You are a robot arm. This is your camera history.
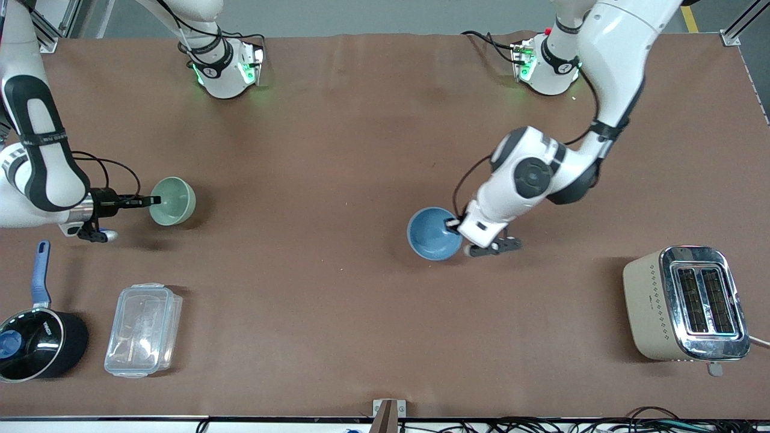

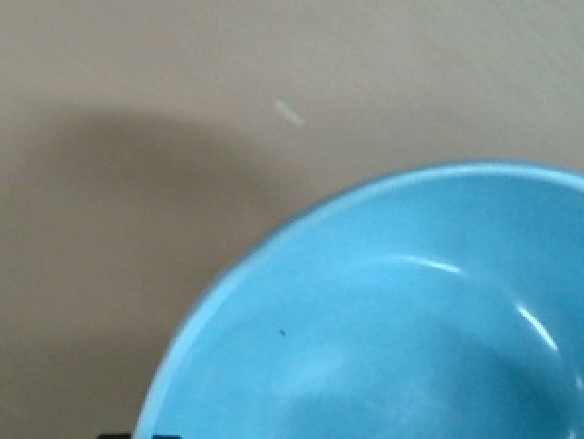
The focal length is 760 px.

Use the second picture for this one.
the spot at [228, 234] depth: 9.9 inches
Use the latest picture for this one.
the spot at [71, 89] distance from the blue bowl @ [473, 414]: 5.7 inches
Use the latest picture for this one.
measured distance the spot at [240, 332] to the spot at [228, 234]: 3.4 inches
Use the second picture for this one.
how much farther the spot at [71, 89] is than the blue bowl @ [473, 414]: 1.6 inches
